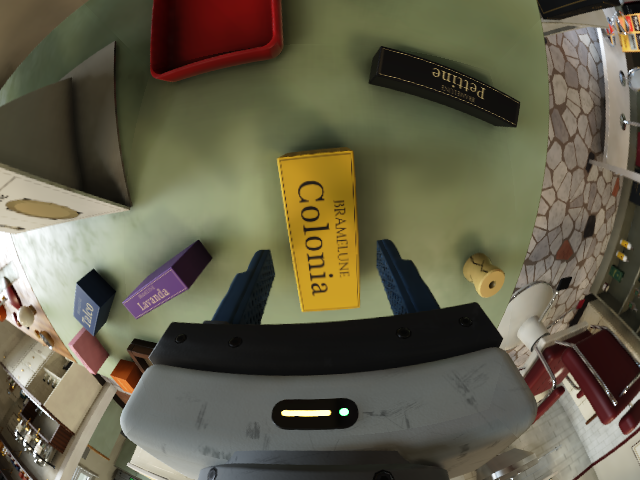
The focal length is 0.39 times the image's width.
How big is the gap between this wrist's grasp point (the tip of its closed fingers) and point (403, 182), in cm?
10.2

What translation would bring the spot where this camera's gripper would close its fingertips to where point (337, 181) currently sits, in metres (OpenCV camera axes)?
(0.009, -0.051, 0.000)

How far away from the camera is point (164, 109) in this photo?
178mm

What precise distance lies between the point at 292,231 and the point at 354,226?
4.4cm

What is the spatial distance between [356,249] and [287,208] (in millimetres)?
59

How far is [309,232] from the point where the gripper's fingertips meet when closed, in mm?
25

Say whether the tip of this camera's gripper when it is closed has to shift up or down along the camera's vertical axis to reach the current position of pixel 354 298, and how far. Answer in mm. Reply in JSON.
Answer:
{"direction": "down", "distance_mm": 37}

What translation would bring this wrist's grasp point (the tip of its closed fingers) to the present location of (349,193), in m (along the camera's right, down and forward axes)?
(0.017, -0.043, 0.003)

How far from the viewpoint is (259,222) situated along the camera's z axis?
22.3 centimetres

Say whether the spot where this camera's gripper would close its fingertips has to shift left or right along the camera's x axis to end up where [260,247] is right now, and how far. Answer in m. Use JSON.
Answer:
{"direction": "left", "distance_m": 0.060}

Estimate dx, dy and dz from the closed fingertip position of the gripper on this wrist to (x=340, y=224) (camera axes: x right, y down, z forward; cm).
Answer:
(1.2, -2.3, 1.2)

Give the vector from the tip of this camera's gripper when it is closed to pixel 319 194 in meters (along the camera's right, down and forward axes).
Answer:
(-0.003, -0.043, 0.004)

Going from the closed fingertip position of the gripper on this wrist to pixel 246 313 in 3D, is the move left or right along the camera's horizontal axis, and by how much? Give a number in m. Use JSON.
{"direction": "left", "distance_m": 0.036}

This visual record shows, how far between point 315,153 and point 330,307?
0.409 feet

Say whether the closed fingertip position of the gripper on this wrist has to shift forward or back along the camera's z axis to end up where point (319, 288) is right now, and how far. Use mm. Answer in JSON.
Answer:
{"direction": "forward", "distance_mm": 35}

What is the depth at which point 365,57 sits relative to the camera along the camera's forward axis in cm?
16.2

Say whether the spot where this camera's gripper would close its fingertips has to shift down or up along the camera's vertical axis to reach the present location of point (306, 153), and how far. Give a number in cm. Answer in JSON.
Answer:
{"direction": "up", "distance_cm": 7.1}

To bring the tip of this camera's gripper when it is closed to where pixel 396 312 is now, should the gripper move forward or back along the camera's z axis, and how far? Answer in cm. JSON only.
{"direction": "back", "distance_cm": 5.2}

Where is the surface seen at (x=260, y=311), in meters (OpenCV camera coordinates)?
(-0.031, 0.037, 0.125)

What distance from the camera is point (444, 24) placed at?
0.14m
